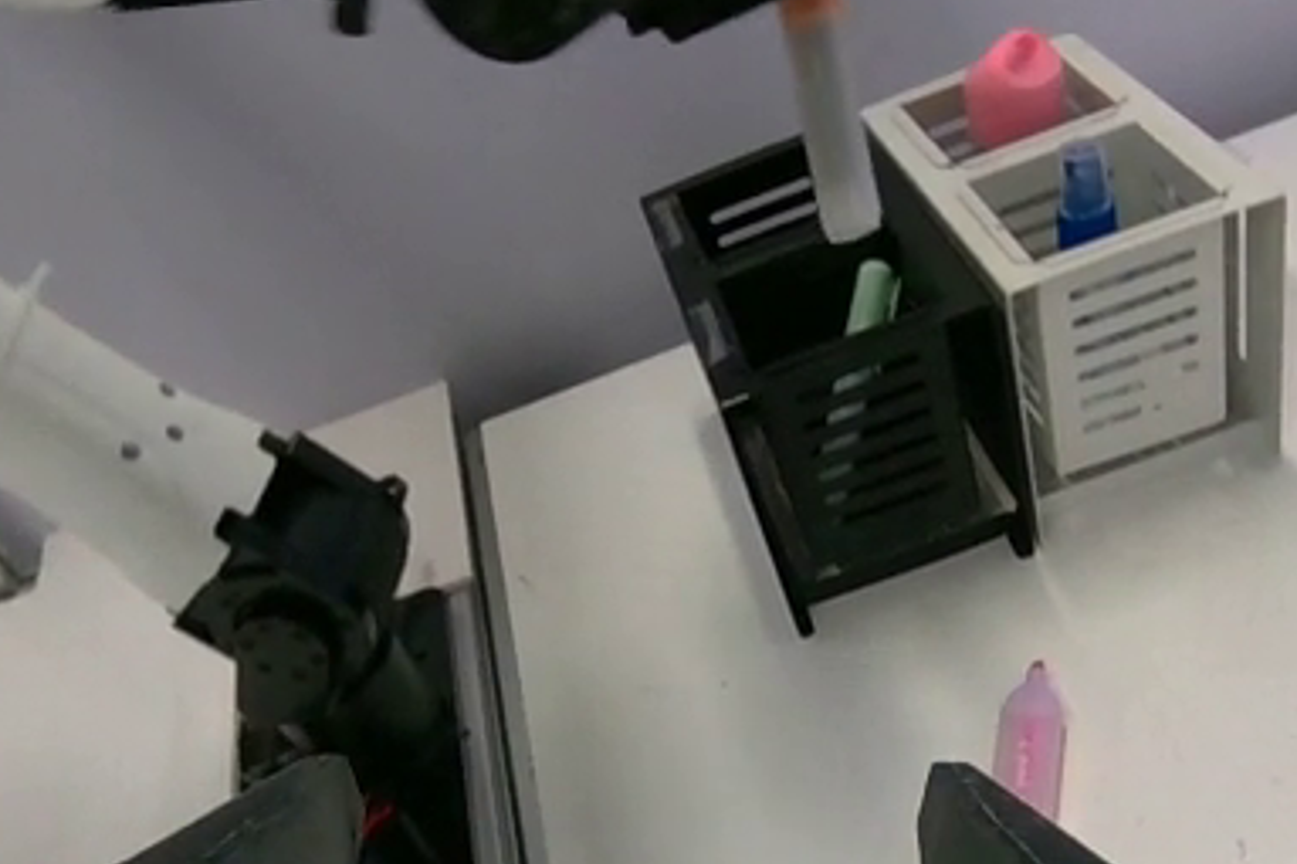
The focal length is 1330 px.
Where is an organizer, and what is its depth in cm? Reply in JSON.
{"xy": [875, 442], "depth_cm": 53.0}
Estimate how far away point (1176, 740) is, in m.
0.484
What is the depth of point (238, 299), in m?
0.750
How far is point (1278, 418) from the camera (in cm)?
55.2
